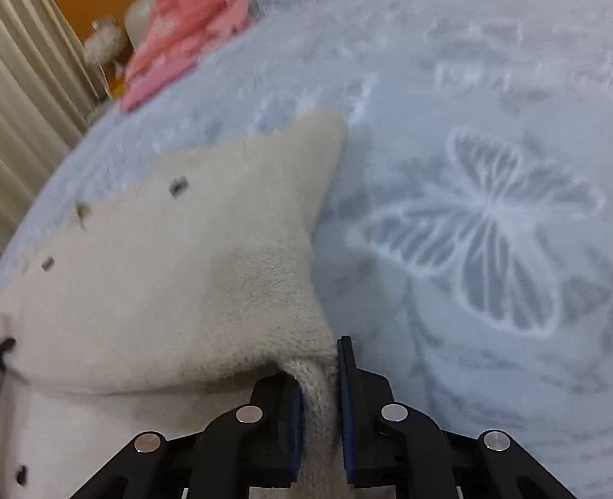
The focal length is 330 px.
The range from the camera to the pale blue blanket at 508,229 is 135 millimetres.
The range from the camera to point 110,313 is 197 millimetres.
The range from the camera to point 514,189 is 148 millimetres.
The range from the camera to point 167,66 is 762 millimetres.
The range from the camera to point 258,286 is 140 millimetres.
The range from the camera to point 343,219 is 179 millimetres.
